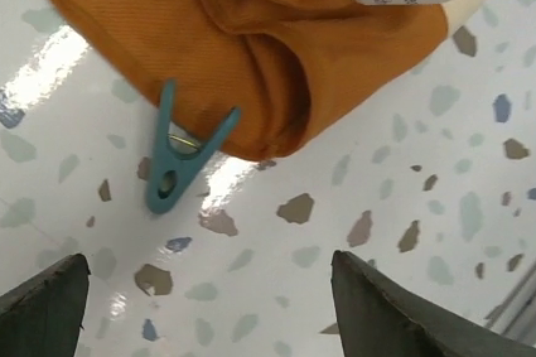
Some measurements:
Suppose two grippers wait at opposite side edges of the image. Which one, right or left, has the longer reach to the teal clip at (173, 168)? Answer in JSON.
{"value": "right"}
Which way should the wrist camera pan, left or right, to bring the teal clip to the middle of the image? Answer in JSON.
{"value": "left"}
